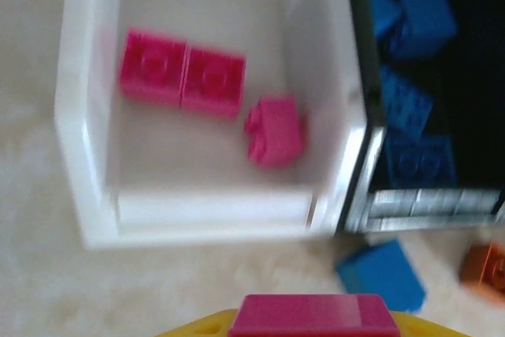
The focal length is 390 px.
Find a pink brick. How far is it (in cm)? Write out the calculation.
Position in the image: (273, 128)
Edges: (274, 98), (274, 167)
Size in pixels = 167 - 98 = 69 px
Physical size ≈ 3.9 cm
Distance = focal length · physical size / size in pixels = 390 · 3.9 / 69 = 22.0 cm
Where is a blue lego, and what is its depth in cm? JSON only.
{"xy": [428, 26], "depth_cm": 26.3}
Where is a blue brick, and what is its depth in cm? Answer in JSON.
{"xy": [421, 163], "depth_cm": 24.6}
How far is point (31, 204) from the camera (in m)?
0.195
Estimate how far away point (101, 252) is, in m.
0.199
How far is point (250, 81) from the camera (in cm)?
24.7
